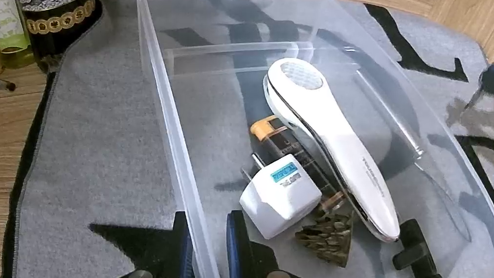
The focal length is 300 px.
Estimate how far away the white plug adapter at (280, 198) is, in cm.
15.5
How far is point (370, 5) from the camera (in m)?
0.38
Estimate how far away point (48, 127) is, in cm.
20.5
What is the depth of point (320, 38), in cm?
24.8
